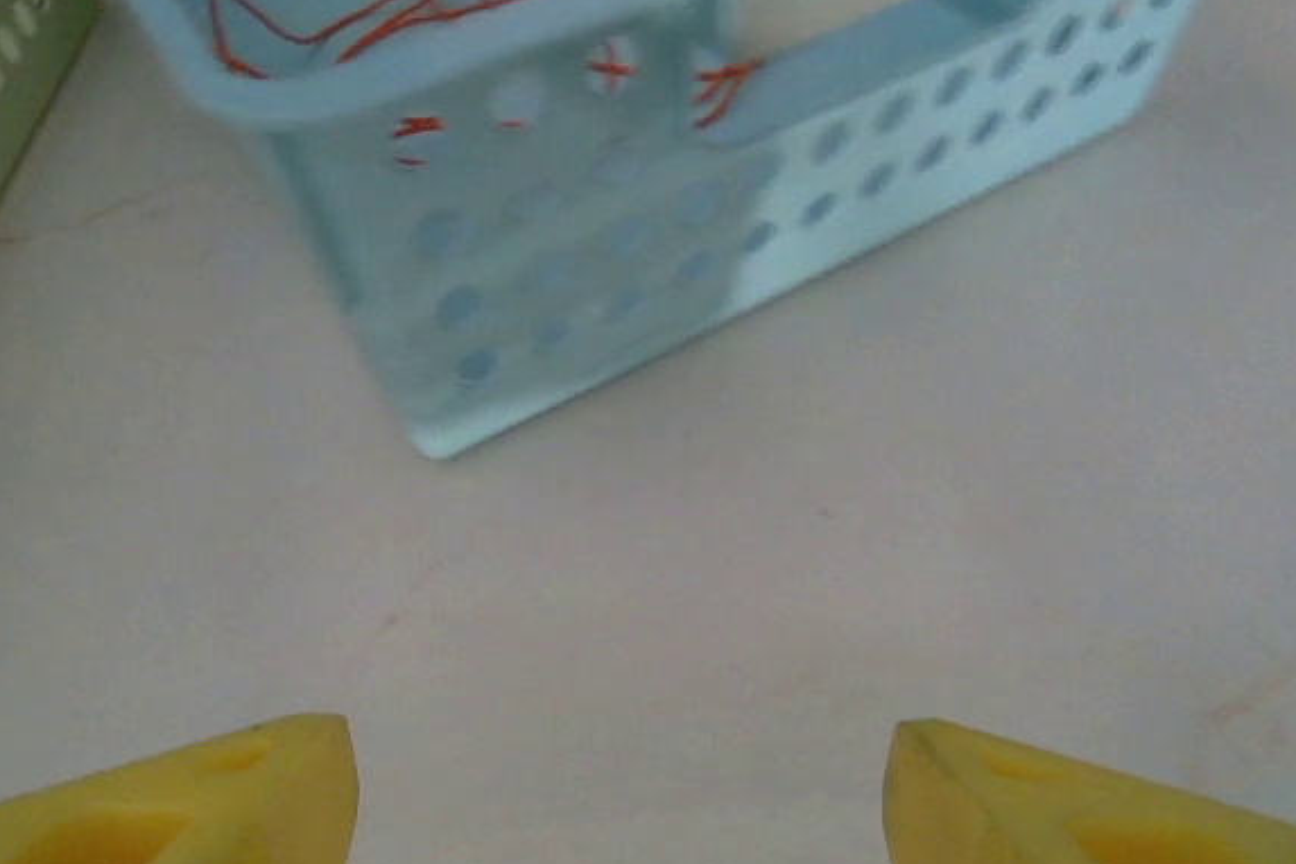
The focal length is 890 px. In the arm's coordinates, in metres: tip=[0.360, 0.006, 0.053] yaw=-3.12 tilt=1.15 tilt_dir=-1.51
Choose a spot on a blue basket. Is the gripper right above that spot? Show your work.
Blue basket: pixel (507, 268)
Where the gripper would land: (639, 858)
Offset right in the image ≈ -0.017 m
Offset up in the image ≈ 0.074 m
Image right, in the arm's axes = (cos(yaw), sin(yaw)) = (cos(-3.12), sin(-3.12)) = (-1.000, -0.022)
Image up, in the arm's axes = (-sin(yaw), cos(yaw)) = (0.022, -1.000)
Move = offset right × image right + offset up × image up = -0.017 × (-1.000, -0.022) + 0.074 × (0.022, -1.000) = (0.019, -0.074) m
Target = tip + move = (0.360, 0.006) + (0.019, -0.074) = (0.379, -0.068) m
Length of the move = √(0.019² + (-0.074)²) = 0.076 m
Lined up (within 0.02 m)? 0.076 ≥ 0.02, so no
